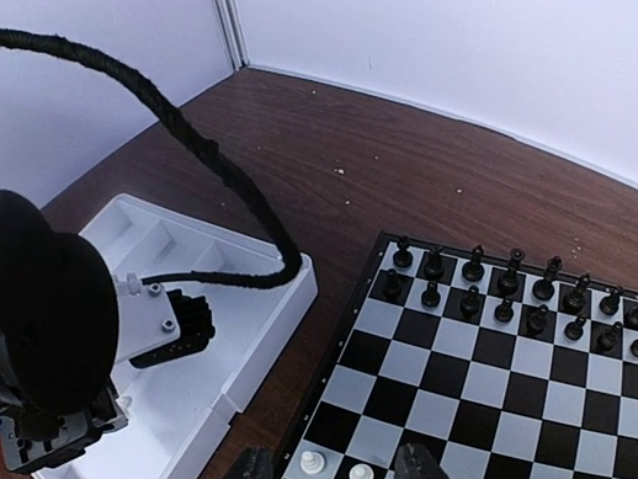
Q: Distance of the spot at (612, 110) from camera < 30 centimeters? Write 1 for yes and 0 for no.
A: 0
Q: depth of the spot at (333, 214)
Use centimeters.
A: 44 centimeters
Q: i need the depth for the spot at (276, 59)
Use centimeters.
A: 73 centimeters
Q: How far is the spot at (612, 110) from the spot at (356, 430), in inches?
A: 18 inches
